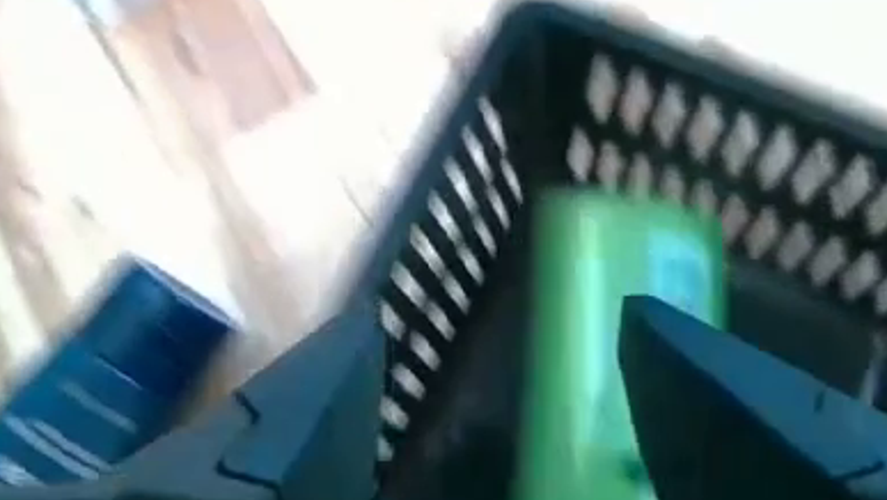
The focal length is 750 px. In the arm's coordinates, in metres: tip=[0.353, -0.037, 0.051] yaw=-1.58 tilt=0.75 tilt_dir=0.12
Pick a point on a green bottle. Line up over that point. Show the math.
Green bottle: at (599, 381)
Going straight down, the gripper lands at: (523, 366)
Offset right in the picture: about 0.014 m
Offset up in the picture: about -0.004 m
Picture right, in the arm's axes = (cos(yaw), sin(yaw)) = (cos(-1.58), sin(-1.58)) = (-0.009, -1.000)
Picture up, in the arm's axes = (-sin(yaw), cos(yaw)) = (1.000, -0.009)
Move = offset right * picture right + offset up * picture up = 0.014 * (-0.009, -1.000) + (-0.004) * (1.000, -0.009) = (-0.004, -0.014) m
Target = tip + move = (0.353, -0.037) + (-0.004, -0.014) = (0.349, -0.051) m
Distance to move = sqrt((-0.004)^2 + (-0.014)^2) = 0.015 m
Lined up already (within 0.02 m)? 0.015 < 0.02, so yes
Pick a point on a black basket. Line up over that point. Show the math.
Black basket: at (796, 241)
Going straight down, the gripper lands at: (523, 366)
Offset right in the picture: about 0.056 m
Offset up in the picture: about 0.025 m
Picture right, in the arm's axes = (cos(yaw), sin(yaw)) = (cos(-1.58), sin(-1.58)) = (-0.009, -1.000)
Picture up, in the arm's axes = (-sin(yaw), cos(yaw)) = (1.000, -0.009)
Move = offset right * picture right + offset up * picture up = 0.056 * (-0.009, -1.000) + 0.025 * (1.000, -0.009) = (0.024, -0.056) m
Target = tip + move = (0.353, -0.037) + (0.024, -0.056) = (0.377, -0.093) m
Distance to move = sqrt(0.024^2 + (-0.056)^2) = 0.061 m
Lined up already (within 0.02 m)? 0.061 >= 0.02, so no
